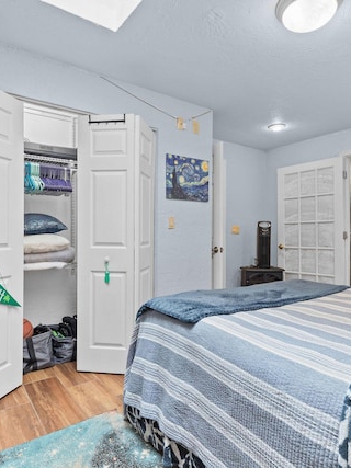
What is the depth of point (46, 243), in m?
2.509
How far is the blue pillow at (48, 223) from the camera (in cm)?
257.2
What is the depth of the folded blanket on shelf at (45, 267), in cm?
246.5
